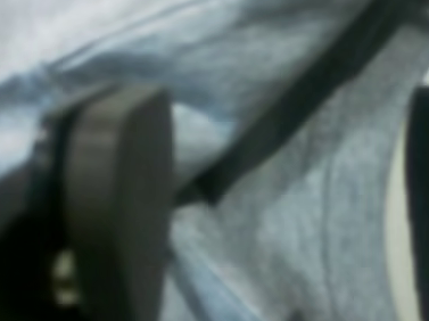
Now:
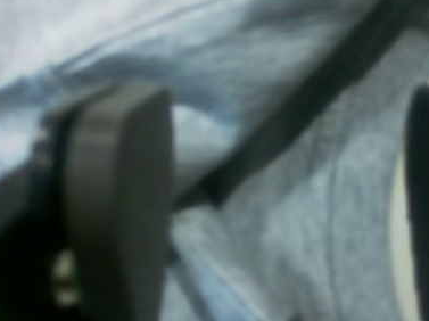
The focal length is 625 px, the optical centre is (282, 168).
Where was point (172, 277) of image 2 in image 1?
[169, 275]
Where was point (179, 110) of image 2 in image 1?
[177, 109]
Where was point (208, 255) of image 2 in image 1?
[203, 253]
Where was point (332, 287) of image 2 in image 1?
[328, 284]
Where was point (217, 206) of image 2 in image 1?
[213, 204]
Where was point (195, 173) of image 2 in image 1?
[190, 171]
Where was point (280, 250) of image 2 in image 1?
[275, 248]
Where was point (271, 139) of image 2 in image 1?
[266, 136]
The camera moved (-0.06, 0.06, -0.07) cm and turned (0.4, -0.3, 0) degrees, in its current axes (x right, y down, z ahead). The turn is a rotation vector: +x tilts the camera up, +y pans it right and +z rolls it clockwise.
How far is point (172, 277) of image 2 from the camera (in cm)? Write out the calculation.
Match in image 1: (169, 275)
Lens distortion: small
Corrected for the turn = (169, 275) rotated by (-0.4, 0.3, 0) degrees = (172, 279)
Disparity in y = 279 - 277 = 2 px, too small to triangulate
Estimated depth ≈ 19.8 cm
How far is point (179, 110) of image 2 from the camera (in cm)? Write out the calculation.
Match in image 1: (177, 109)
Lens distortion: small
Corrected for the turn = (177, 109) rotated by (-0.4, 0.3, 0) degrees = (180, 113)
Disparity in y = 113 - 110 = 3 px, too small to triangulate
Estimated depth ≈ 17.1 cm
